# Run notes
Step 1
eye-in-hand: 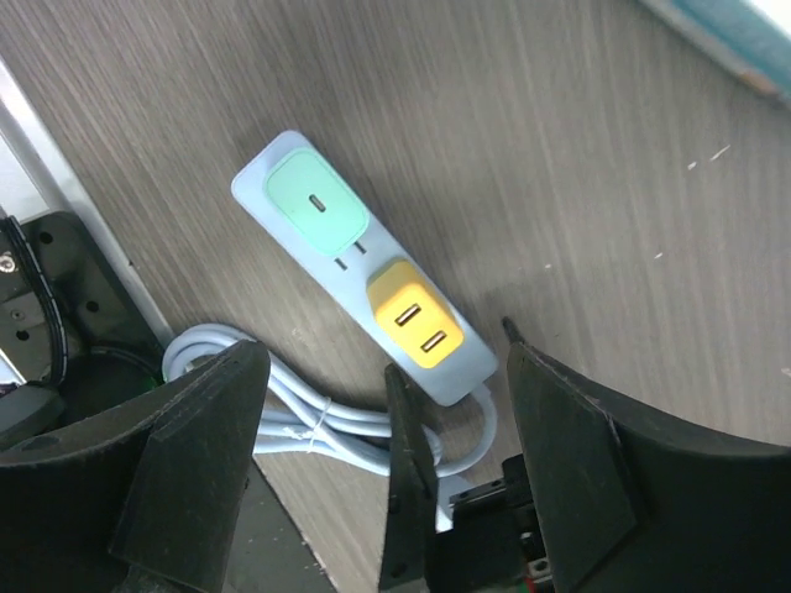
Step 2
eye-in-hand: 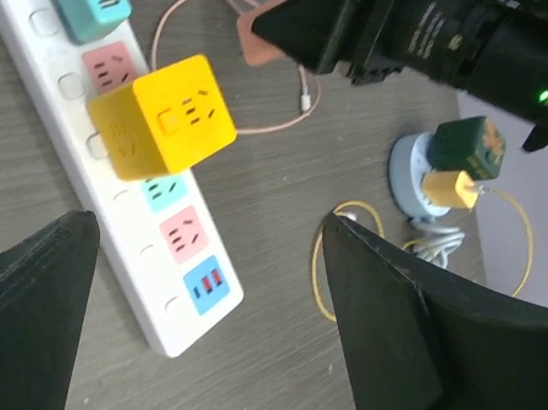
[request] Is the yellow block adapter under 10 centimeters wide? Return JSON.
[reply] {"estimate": true}
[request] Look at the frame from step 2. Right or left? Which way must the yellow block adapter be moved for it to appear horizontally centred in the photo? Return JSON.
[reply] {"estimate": "right"}
